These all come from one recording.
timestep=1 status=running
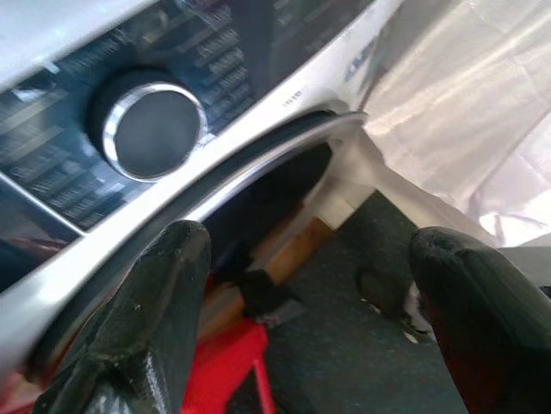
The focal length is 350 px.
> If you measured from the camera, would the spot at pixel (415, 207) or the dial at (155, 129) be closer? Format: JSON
{"result": "dial at (155, 129)"}
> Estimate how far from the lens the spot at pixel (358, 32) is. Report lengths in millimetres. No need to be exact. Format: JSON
{"result_mm": 270}
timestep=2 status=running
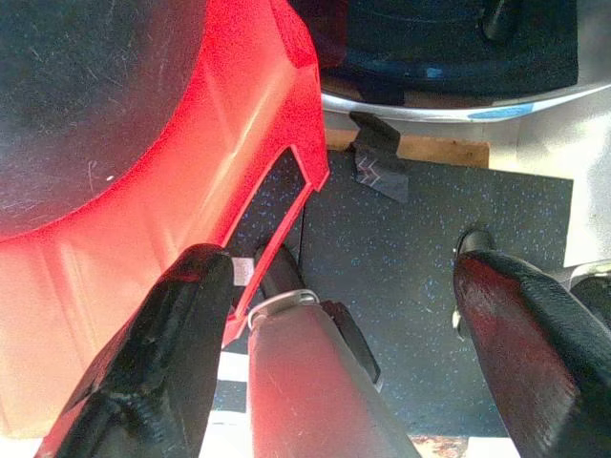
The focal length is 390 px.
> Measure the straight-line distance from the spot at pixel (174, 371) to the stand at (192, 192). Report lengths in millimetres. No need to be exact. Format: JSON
{"result_mm": 158}
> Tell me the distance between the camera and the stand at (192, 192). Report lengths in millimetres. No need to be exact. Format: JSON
{"result_mm": 207}
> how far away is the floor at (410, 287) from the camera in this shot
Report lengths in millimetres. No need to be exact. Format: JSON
{"result_mm": 680}
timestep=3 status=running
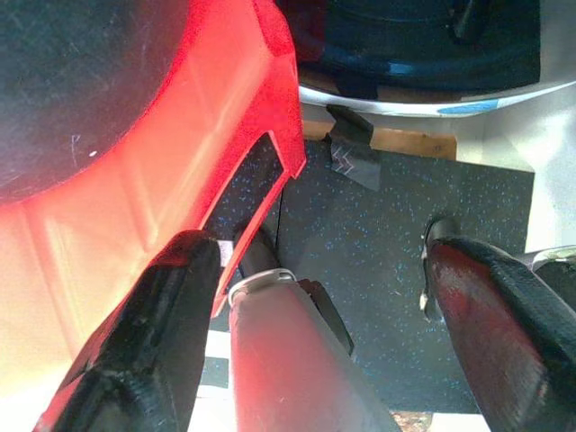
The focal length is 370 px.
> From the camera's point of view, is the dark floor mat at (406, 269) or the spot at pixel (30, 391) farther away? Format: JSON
{"result": "dark floor mat at (406, 269)"}
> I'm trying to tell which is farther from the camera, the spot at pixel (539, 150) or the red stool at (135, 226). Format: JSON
{"result": "spot at pixel (539, 150)"}
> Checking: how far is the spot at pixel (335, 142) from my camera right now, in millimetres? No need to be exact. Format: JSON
{"result_mm": 625}
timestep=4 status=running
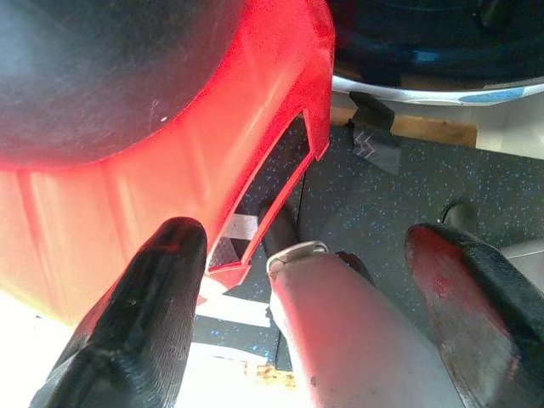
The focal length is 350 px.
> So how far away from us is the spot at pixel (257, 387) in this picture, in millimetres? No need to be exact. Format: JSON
{"result_mm": 735}
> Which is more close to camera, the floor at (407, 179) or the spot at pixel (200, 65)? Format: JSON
{"result": "spot at pixel (200, 65)"}
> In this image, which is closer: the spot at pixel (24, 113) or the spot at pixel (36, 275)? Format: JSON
{"result": "spot at pixel (24, 113)"}
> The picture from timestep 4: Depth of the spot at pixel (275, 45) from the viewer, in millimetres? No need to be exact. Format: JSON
{"result_mm": 214}
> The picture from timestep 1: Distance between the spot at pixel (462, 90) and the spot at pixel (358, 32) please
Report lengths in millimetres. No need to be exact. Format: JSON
{"result_mm": 180}
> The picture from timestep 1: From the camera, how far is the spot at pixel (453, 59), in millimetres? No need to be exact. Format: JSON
{"result_mm": 373}
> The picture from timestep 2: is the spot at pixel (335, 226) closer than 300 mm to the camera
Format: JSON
{"result": false}
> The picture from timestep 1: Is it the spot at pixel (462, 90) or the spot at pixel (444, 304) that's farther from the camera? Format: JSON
{"result": "spot at pixel (462, 90)"}
